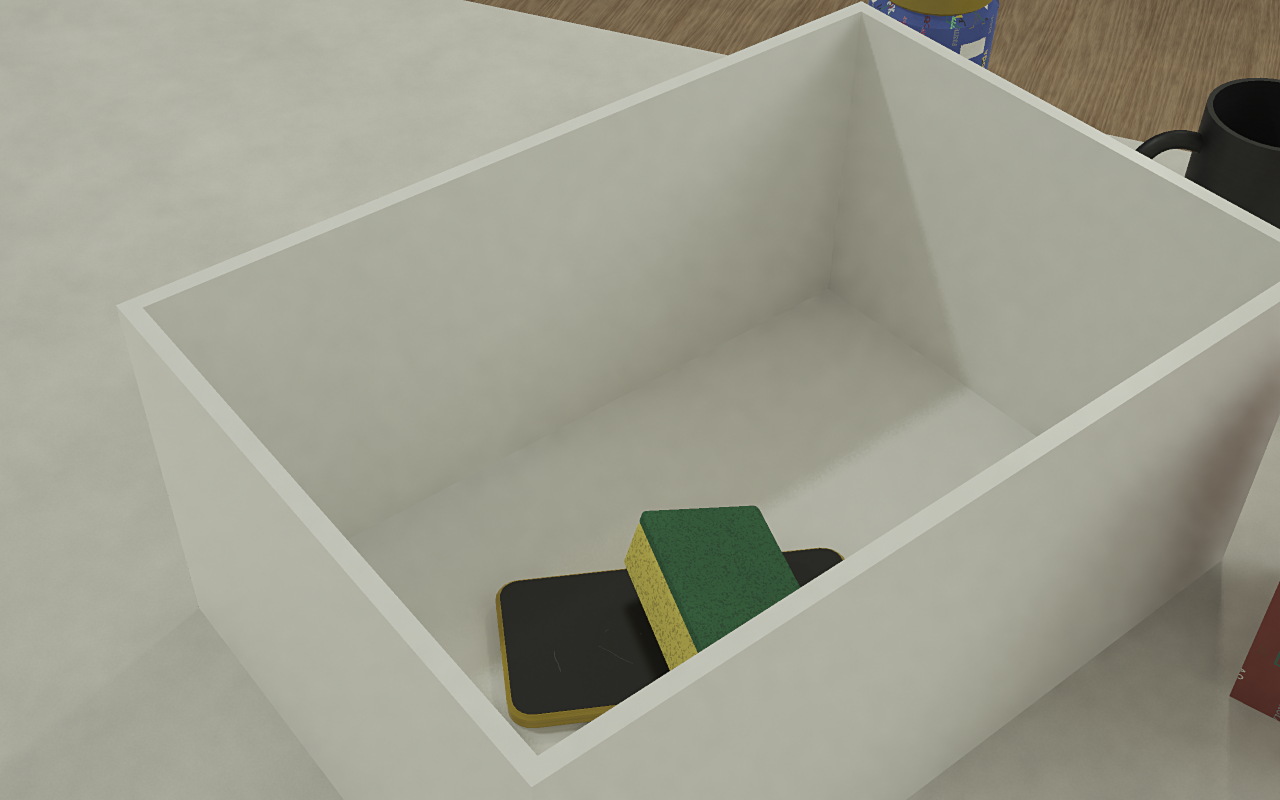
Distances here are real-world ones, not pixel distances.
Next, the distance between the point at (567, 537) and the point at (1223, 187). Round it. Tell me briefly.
39 cm
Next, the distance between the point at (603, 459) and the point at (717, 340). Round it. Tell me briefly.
10 cm
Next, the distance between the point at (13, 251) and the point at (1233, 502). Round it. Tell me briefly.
65 cm
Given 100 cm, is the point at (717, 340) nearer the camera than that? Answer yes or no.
Yes
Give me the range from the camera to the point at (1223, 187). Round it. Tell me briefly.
81 cm from the camera.
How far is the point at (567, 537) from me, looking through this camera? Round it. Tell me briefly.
It's about 71 cm away.
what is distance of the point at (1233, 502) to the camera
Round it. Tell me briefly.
Its depth is about 67 cm.
